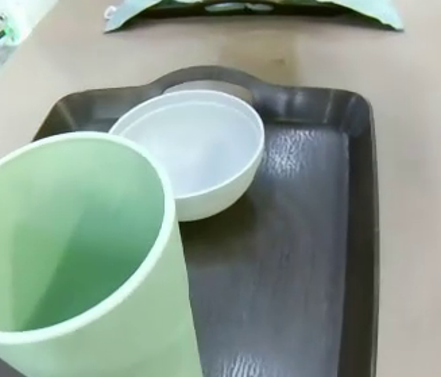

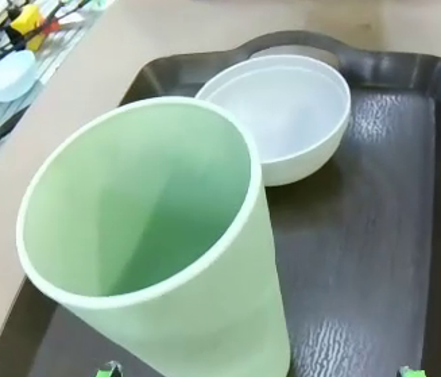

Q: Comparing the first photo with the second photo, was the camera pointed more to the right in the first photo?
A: yes
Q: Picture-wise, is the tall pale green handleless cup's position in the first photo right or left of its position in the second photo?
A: left
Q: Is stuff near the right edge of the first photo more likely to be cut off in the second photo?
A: yes
